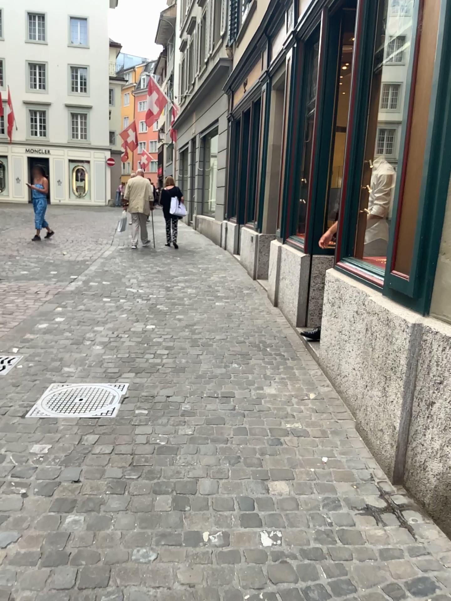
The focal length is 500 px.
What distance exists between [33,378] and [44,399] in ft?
1.36

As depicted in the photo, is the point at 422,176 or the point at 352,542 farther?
the point at 422,176

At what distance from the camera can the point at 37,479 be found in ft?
7.41

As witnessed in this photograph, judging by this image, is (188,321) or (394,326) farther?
(188,321)

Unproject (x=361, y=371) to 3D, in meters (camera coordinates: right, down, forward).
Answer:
(0.75, 0.42, 2.75)

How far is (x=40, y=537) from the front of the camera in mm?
1892

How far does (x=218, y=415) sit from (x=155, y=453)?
546 millimetres

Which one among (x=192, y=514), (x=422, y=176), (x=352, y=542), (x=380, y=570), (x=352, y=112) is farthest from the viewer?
(x=352, y=112)

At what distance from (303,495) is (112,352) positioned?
2.23 metres

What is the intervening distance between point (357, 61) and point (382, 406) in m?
2.24

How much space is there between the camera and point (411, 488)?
219cm

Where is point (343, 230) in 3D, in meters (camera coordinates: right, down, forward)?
(0.83, -0.45, 3.52)

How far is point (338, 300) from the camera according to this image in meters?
3.33

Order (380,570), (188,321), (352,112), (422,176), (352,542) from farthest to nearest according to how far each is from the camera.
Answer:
(188,321) > (352,112) > (422,176) > (352,542) > (380,570)

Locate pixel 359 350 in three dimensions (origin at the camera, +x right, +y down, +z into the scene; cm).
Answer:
(75, 31, 281)

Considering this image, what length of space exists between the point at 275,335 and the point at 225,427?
190 cm

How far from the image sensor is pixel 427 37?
212 cm

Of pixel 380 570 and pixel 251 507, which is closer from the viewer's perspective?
pixel 380 570

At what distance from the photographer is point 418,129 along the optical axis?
7.27ft

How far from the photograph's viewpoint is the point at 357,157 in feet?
11.1

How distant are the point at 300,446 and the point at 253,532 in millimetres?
749

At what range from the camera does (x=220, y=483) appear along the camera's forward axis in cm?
227

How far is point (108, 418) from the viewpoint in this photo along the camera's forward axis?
288cm
